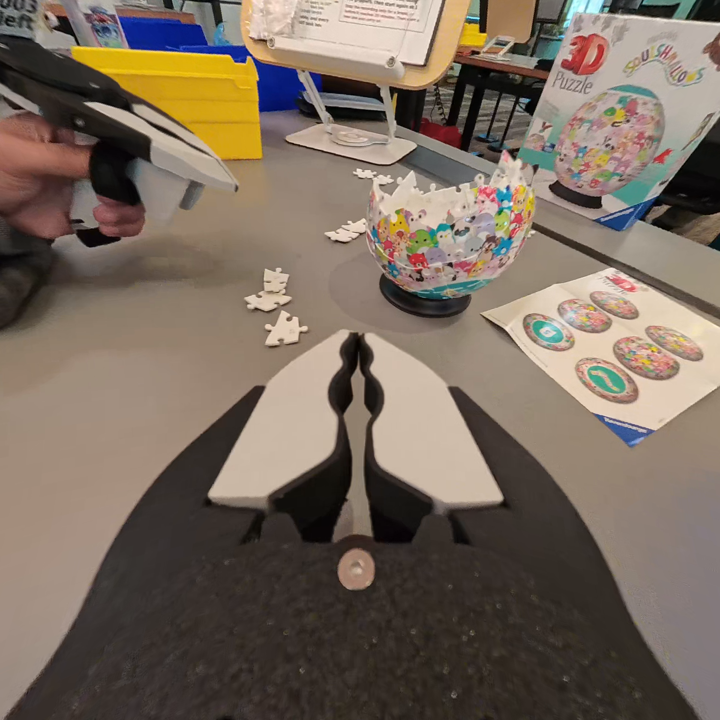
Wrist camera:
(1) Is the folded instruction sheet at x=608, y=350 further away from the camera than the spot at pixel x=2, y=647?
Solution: yes
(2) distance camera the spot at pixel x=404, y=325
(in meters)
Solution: Its depth is about 0.266 meters.
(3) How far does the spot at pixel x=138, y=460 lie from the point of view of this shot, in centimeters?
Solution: Roughly 17.5 centimeters from the viewpoint.
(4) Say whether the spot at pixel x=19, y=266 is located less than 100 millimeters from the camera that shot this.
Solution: no
